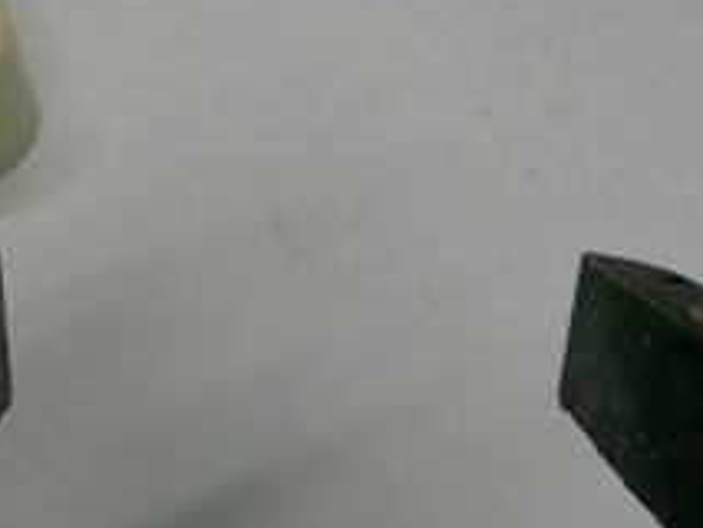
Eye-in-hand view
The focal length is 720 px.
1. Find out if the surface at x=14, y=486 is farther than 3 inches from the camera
Yes
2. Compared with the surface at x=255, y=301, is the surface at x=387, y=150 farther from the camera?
Yes
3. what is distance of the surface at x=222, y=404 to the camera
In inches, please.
The range from the camera to the surface at x=222, y=404 is 6.0 inches.
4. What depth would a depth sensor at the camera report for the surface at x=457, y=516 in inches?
In this image, the depth of the surface at x=457, y=516 is roughly 6.1 inches.
